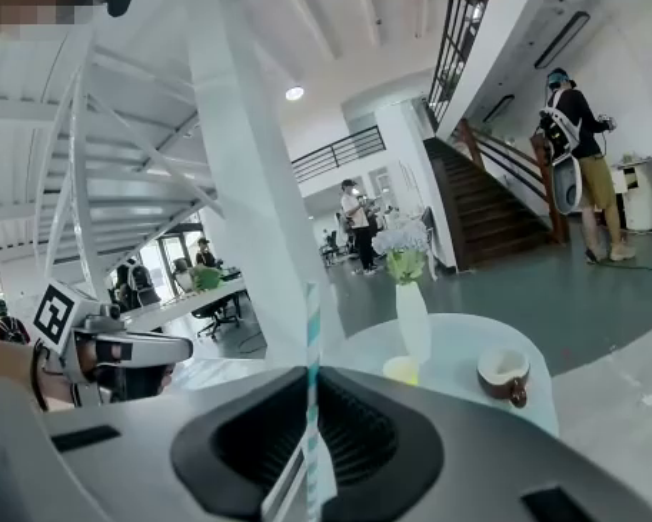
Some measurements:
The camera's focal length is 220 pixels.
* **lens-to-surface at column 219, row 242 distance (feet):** 16.0
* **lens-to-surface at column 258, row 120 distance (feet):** 2.1
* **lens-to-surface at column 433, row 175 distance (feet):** 7.1
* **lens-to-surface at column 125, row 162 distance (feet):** 2.8
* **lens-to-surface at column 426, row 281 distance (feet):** 7.9
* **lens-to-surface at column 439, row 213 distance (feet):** 7.4
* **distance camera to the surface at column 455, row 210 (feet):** 7.2
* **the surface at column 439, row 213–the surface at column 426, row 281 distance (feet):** 2.6
